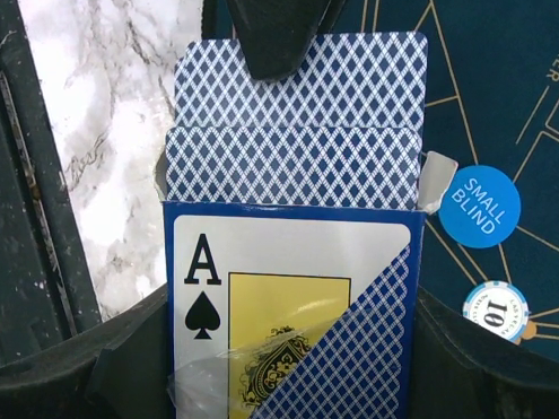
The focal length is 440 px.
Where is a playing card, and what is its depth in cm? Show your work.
Pixel: (356, 167)
Opposite edges: (168, 164), (419, 168)
Span in pixels = √((419 − 168)² + (168 − 164)²) = 251 px
Real span ≈ 6.2 cm
Distance from the camera = focal length × real span / span in pixels = 440 × 6.2 / 251 = 10.9 cm
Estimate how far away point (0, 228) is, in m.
0.282
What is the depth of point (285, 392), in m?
0.114
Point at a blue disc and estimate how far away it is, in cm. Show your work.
Pixel: (481, 201)
Opposite edges: (462, 244), (500, 172)
Span in pixels = √((500 − 462)² + (244 − 172)²) = 81 px
Real span ≈ 5.0 cm
Distance from the camera = focal length × real span / span in pixels = 440 × 5.0 / 81 = 27.2 cm
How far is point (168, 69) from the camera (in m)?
0.279
